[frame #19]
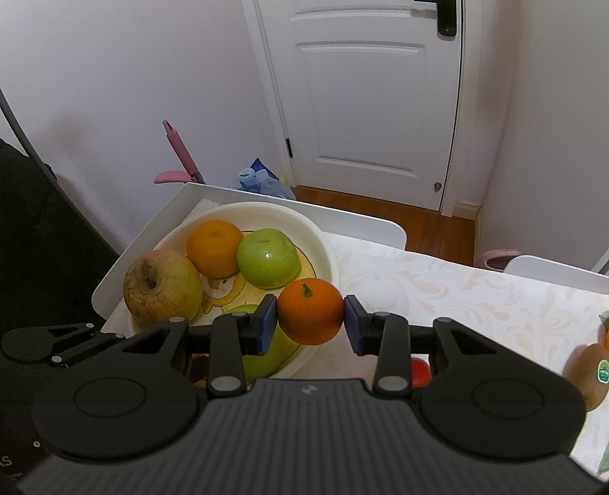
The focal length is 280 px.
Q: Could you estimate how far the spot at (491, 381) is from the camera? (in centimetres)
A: 5.0 cm
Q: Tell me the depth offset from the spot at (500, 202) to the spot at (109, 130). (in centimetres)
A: -23.6 cm
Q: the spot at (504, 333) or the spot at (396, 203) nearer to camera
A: the spot at (504, 333)
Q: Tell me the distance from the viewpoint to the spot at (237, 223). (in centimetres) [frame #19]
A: 30.2 cm
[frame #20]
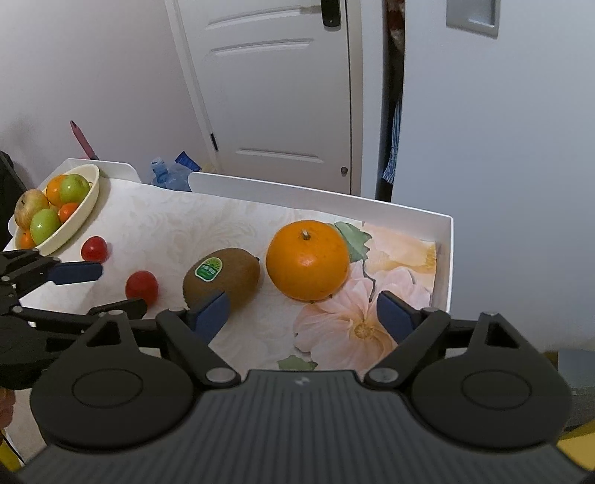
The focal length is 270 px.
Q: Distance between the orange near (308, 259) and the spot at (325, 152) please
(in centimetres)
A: 113.9 cm
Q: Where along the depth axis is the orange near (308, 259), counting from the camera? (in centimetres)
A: 18.3 cm
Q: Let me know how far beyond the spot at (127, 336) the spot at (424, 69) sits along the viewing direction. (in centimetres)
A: 12.4 cm
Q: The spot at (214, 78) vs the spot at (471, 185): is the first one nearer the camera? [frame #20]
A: no
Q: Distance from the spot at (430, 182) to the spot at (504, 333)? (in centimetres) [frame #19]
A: 110.8 cm
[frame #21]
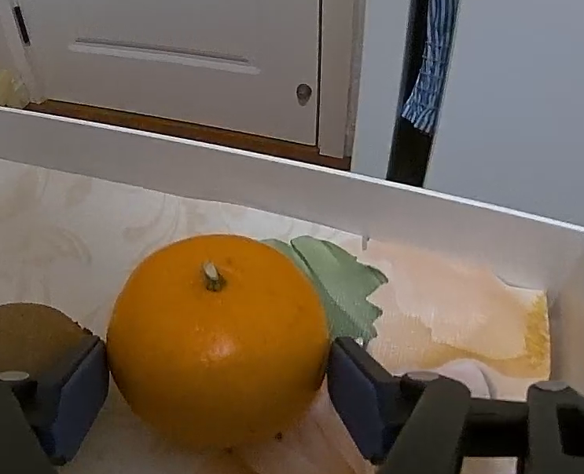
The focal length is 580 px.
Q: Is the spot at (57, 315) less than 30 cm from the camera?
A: yes
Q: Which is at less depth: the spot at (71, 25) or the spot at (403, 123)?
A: the spot at (403, 123)
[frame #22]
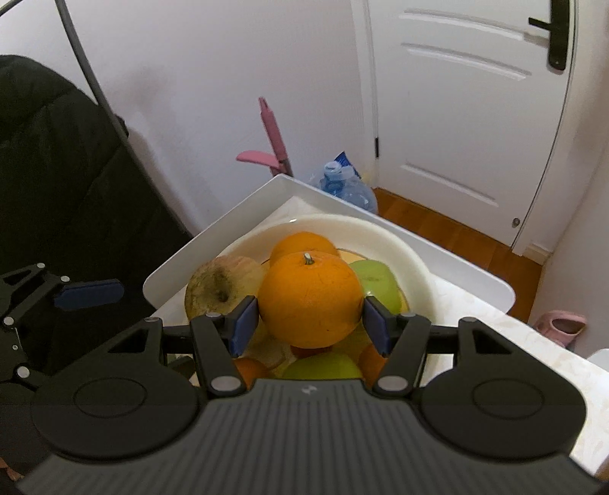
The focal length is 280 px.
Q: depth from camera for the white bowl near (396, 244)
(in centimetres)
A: 23.1 cm
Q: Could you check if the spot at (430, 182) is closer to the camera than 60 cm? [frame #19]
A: no
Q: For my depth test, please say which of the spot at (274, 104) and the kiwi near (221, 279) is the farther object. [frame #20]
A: the spot at (274, 104)
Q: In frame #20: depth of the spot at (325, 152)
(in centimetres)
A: 125.4 cm
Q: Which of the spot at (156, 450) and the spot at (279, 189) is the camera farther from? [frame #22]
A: the spot at (279, 189)
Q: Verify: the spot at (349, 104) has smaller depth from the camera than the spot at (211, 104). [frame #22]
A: no
